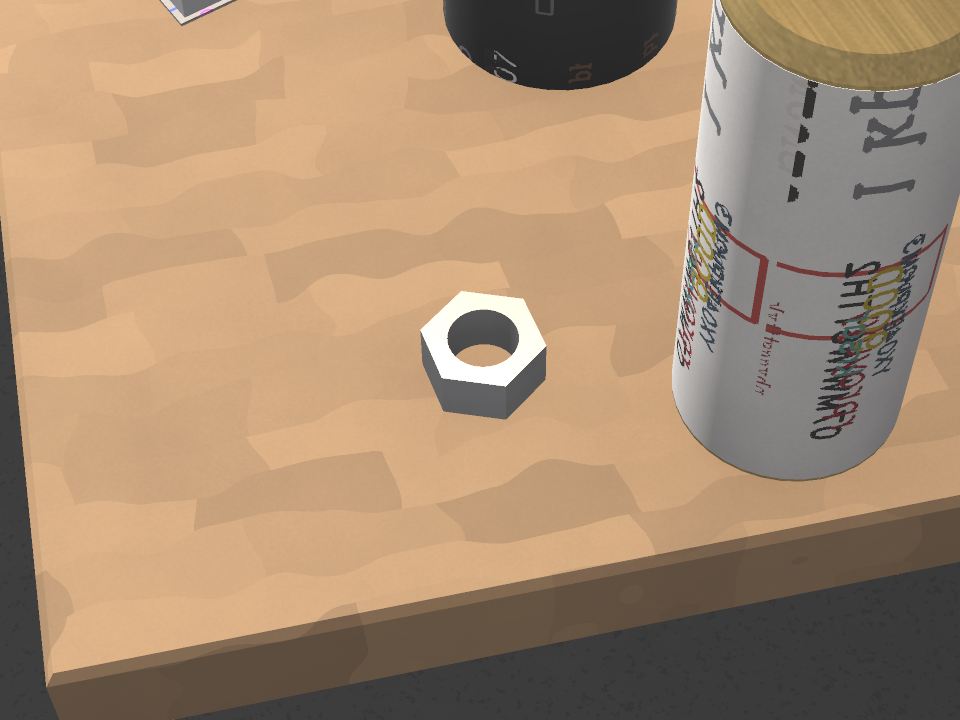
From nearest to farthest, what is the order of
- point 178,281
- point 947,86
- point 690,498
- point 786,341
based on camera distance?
point 947,86
point 786,341
point 690,498
point 178,281

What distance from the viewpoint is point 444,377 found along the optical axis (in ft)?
1.485

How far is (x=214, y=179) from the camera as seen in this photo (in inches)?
19.98

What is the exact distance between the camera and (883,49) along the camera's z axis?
13.57 inches

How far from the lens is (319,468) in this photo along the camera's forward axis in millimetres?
455

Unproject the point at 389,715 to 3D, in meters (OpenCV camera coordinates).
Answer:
(-0.055, 0.217, 1.211)

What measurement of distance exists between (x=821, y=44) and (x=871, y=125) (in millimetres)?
18

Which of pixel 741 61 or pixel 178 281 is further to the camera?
pixel 178 281

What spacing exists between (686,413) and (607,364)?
1.10 inches

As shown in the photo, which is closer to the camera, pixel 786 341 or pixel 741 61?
pixel 741 61

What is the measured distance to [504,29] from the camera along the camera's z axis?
1.654 ft

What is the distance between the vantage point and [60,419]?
0.464 metres

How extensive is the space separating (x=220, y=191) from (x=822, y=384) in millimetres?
171

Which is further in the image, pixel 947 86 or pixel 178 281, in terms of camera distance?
pixel 178 281

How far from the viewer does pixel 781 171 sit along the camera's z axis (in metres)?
0.368

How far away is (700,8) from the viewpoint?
542 mm

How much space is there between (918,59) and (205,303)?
203 millimetres

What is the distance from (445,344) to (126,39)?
0.145 meters

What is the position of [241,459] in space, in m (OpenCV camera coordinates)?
(-0.055, 0.023, 0.456)

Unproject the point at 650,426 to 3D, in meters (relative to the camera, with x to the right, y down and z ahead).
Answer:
(0.040, 0.015, 0.461)

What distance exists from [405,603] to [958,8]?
0.571ft

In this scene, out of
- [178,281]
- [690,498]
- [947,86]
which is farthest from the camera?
[178,281]

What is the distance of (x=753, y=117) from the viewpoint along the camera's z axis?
14.31 inches
